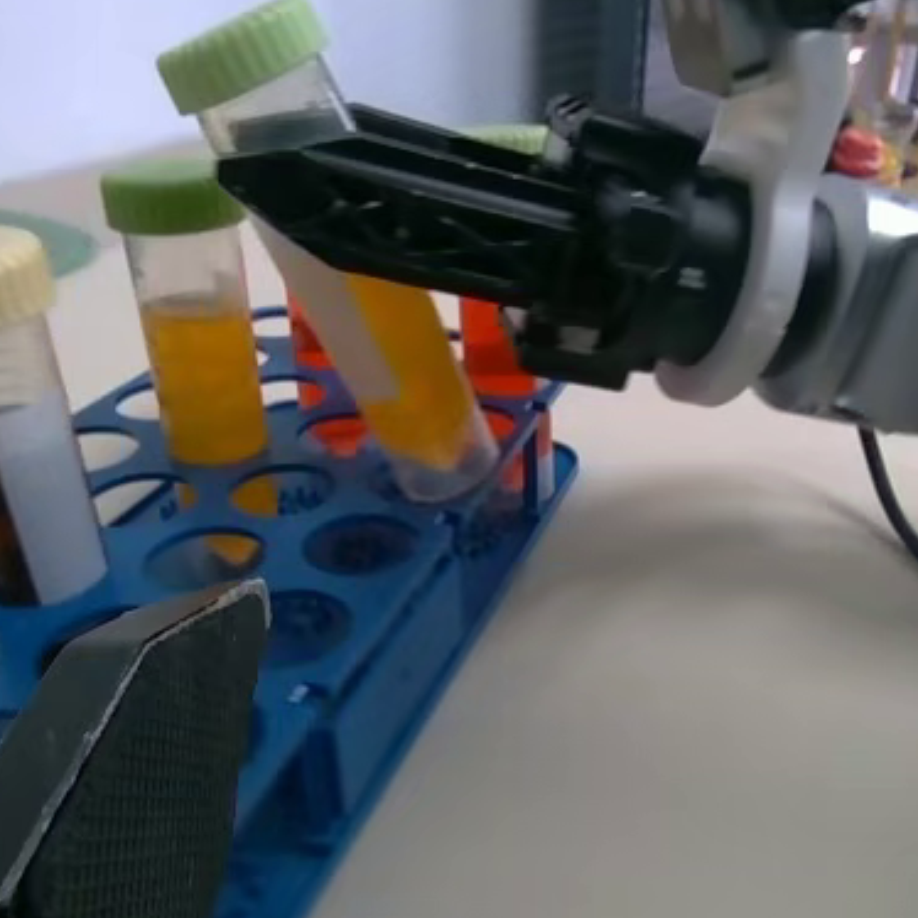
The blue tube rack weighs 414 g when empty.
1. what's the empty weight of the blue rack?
The blue rack weighs 414 g when empty.
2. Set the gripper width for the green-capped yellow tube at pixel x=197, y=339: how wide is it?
2.9 centimeters
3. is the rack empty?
No, it holds tubes
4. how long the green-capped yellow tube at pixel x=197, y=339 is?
7.9 centimeters
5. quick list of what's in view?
A blue rack, capped tubes with yellow, orange-red and whitish contents, a robot arm with a black gripper, a dark gripper finger, a black cable and a pale tabletop.
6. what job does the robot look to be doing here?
Moving capped tubes in a rack
